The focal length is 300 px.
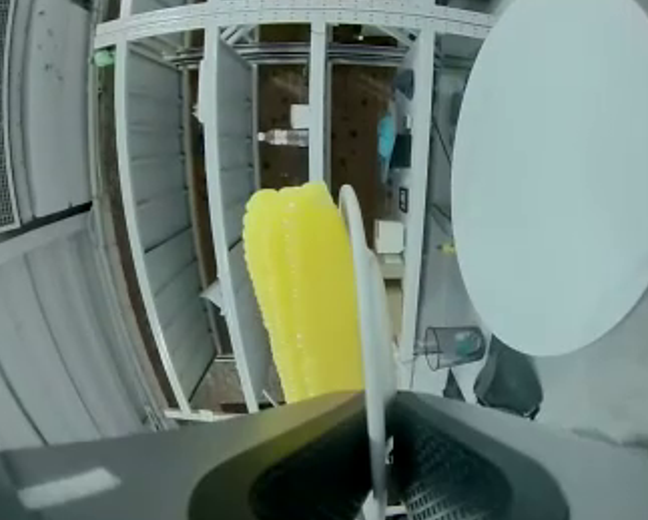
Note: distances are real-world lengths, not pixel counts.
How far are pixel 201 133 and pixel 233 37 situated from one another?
67.8cm

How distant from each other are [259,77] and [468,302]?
68.15 inches

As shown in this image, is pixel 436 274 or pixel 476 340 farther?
pixel 436 274

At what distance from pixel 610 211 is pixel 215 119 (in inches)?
49.07

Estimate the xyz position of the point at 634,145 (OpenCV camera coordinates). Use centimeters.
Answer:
(23.3, -8.8, 14.7)

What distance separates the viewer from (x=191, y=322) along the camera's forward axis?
1.871 metres

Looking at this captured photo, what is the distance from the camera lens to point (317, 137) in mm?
1111

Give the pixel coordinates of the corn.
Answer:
(303, 288)

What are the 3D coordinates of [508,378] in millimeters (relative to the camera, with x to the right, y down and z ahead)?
(860, 589, 1233)

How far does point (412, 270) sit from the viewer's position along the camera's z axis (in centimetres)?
131.1

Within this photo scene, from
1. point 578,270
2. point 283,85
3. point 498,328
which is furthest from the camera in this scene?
point 283,85

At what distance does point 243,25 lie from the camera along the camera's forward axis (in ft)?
3.310

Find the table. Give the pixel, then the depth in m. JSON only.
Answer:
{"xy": [576, 169], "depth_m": 0.222}

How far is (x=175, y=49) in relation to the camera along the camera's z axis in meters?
1.493

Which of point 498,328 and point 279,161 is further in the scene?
point 279,161

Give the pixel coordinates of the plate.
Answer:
(372, 320)

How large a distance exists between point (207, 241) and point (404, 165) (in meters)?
1.335

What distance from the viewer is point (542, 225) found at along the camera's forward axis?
286 millimetres

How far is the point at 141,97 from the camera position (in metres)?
1.255

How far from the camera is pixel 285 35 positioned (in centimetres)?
146.9
